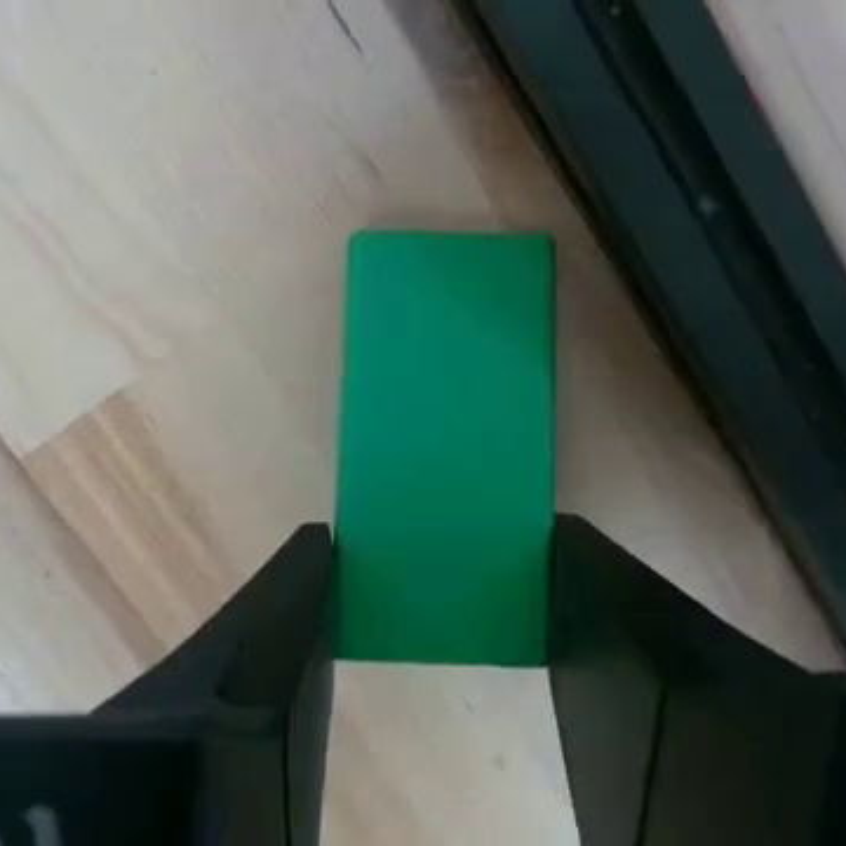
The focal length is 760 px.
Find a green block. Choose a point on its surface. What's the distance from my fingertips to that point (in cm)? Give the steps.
Where the fingertips would meet: pixel (413, 555), depth ≈ 10.9 cm
Green block: pixel (450, 377), depth ≈ 9.8 cm
Forward = object depth − fingertip depth = 9.8 − 10.9 = -1.1 cm
Right of the fingertips ≈ 0.4 cm
Down from the fingertips ≈ -2.5 cm
Total distance = √(forward² + right² + down²) = √((-1.1)² + 0.4² + (-2.5)²) = 2.8 cm
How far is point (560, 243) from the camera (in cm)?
9.8
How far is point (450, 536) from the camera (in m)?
0.097
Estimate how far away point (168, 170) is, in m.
0.101
